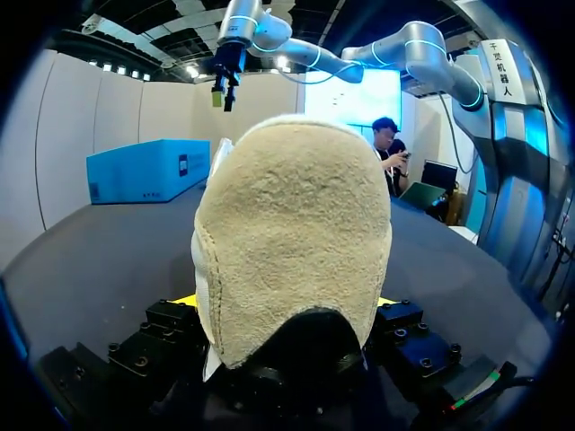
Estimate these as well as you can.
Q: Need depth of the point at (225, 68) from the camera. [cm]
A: It's about 32.7 centimetres away.
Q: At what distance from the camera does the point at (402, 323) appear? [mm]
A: The point at (402, 323) sits about 61 millimetres away.
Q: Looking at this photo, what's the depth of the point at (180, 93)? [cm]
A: About 192.0 centimetres.
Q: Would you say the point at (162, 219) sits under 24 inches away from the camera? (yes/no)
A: yes
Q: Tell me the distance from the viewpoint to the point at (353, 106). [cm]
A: 157.7 centimetres or so.
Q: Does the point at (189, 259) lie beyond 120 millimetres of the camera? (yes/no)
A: yes
